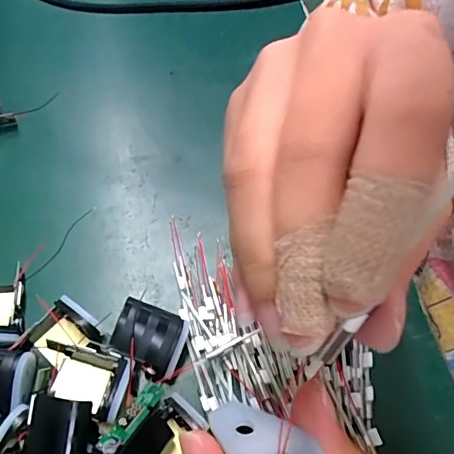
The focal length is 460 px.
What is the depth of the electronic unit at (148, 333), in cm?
27.5
